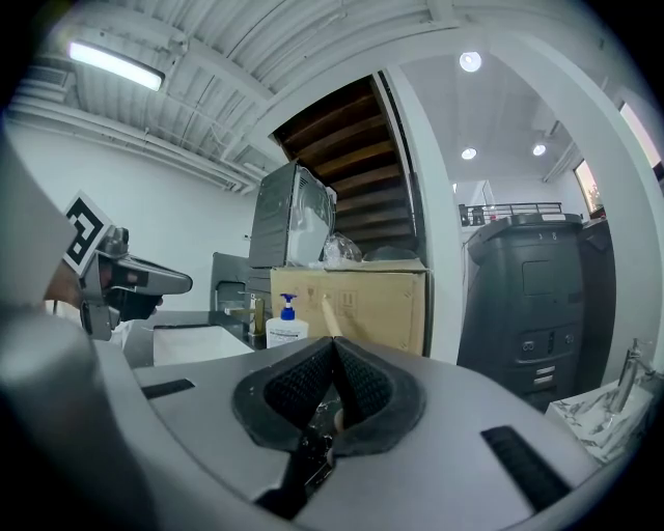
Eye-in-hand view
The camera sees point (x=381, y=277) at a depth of 34.6 cm.
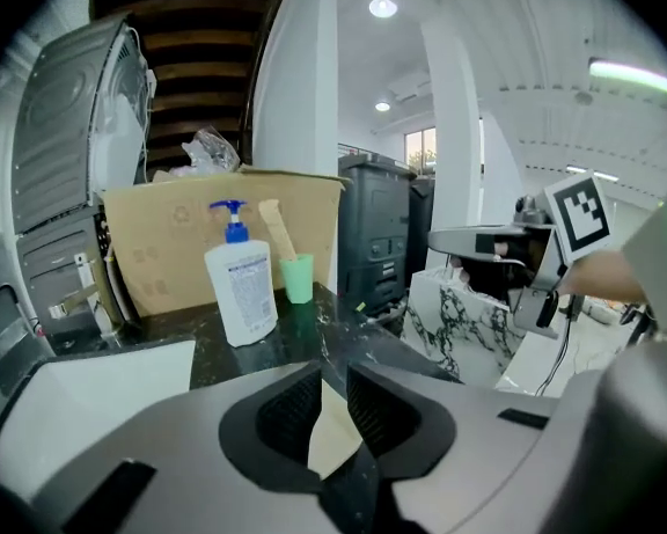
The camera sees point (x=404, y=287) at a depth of 124.2 cm.
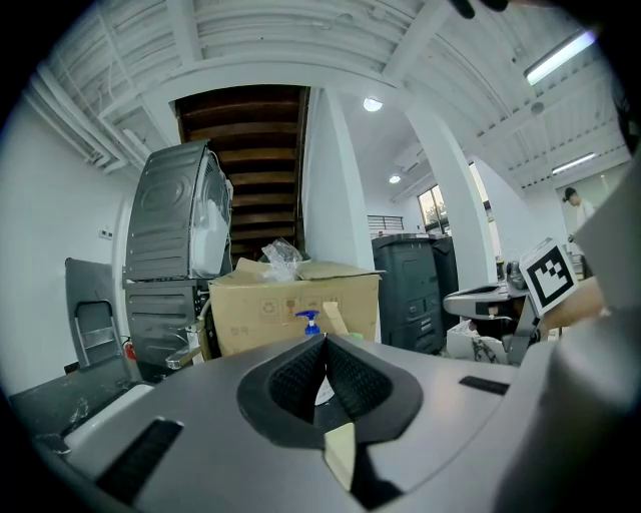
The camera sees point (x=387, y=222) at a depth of 556.1 cm.
